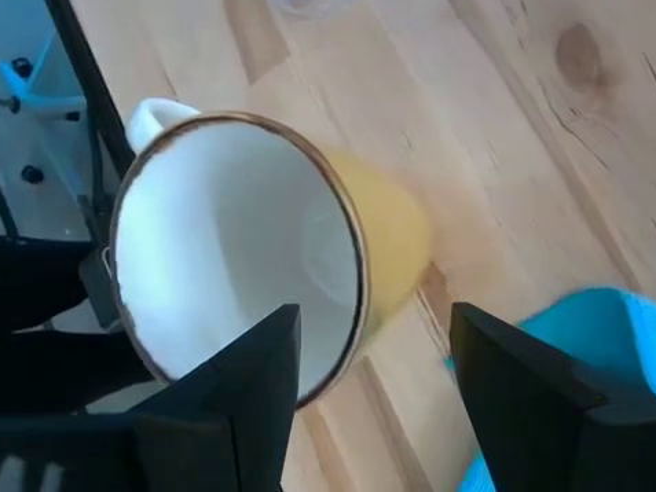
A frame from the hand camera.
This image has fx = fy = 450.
What lateral offset separates the handle at [160, 113] from the gripper's fingertips (centimeters)? Leave out the unit. Positive means right.
-7.7
What lateral offset separates the mug at [212, 228] from the gripper's fingertips (centimeters)? Leave out the unit. Count right as positive.
-6.0
how far forward must the claw go to be level with the handle at [160, 113]
(Unit: centimeters) Leave out the unit.
7.6
Along the approach axis only, how far from the fingertips to the mug at [212, 228] (centimeters)? Leave out the unit.
7.3
